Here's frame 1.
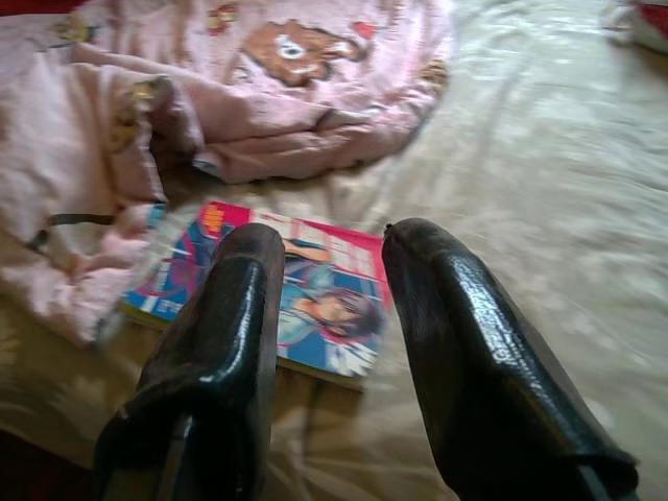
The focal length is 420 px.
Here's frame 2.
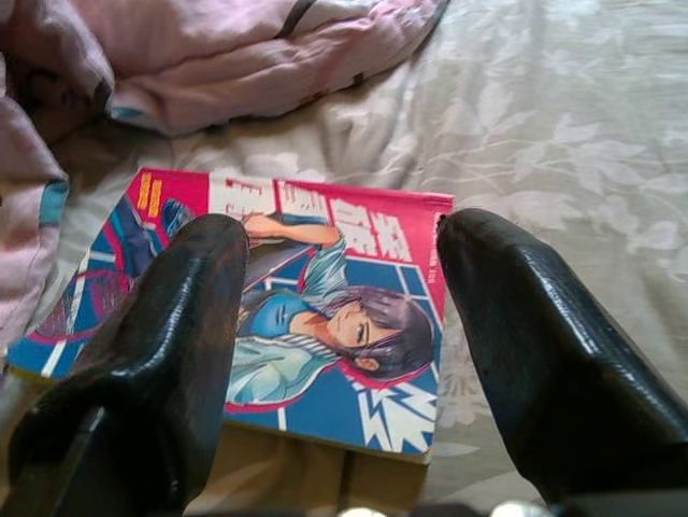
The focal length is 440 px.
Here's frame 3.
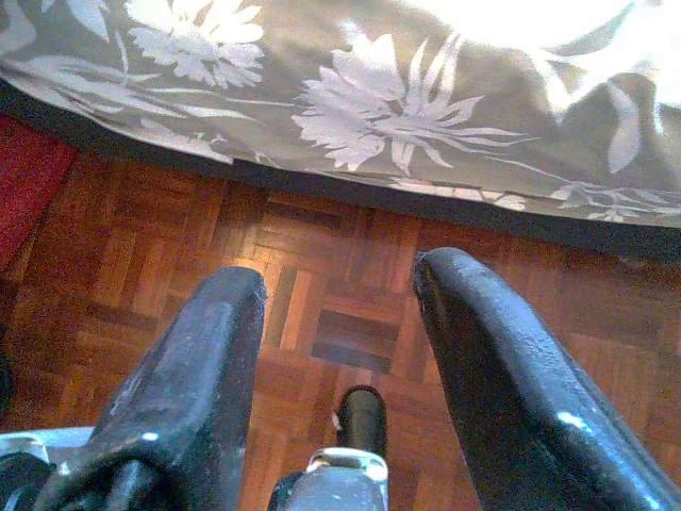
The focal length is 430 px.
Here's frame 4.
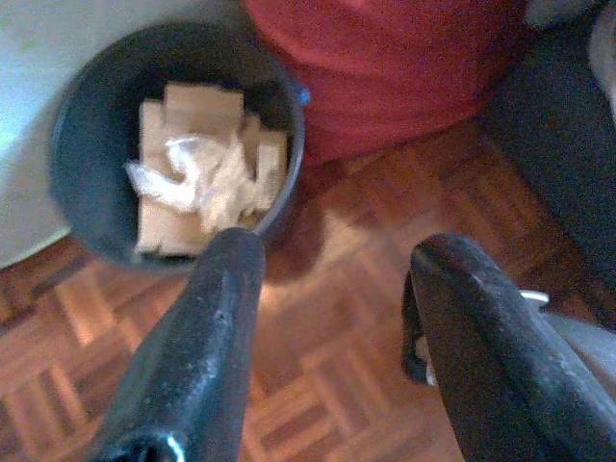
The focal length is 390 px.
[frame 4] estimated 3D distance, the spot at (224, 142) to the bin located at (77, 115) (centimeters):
18
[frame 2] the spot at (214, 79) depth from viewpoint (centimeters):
31
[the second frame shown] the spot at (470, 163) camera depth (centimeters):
29
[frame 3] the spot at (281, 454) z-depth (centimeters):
69
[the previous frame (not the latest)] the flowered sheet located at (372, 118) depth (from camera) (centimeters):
40
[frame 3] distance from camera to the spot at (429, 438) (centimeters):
67
